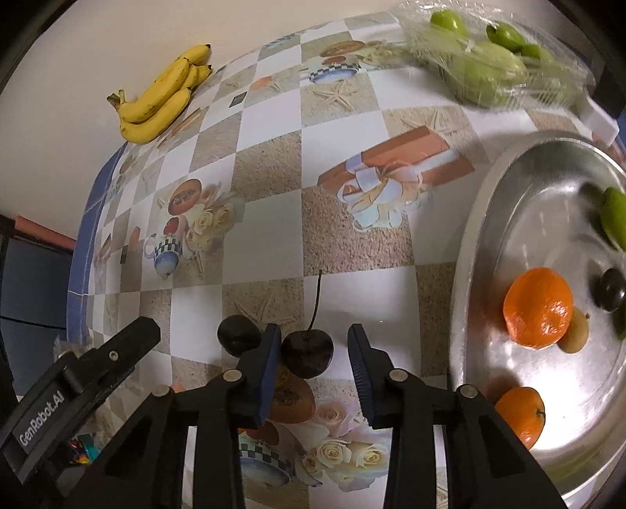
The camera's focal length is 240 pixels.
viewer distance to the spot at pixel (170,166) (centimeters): 24.2
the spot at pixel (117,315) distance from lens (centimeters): 23.7
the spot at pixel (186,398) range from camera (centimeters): 6.7
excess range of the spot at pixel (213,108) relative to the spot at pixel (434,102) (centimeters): 10.4
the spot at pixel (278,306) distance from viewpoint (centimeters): 15.1
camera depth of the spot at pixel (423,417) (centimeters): 5.5
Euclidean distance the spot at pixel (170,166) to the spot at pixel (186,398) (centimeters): 27.9
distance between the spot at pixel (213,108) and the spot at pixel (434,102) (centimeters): 25.9
